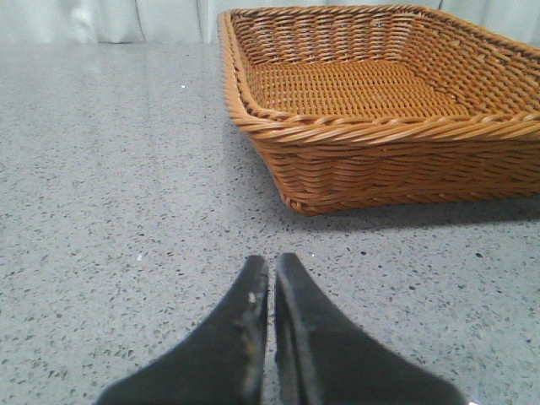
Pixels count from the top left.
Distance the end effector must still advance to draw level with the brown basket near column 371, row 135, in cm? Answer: 8.3cm.
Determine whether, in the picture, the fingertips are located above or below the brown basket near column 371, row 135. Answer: Below.
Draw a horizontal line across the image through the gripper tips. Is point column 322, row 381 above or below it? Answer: Below.
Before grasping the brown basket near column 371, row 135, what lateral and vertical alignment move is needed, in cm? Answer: Right 4.6cm, then up 2.8cm.
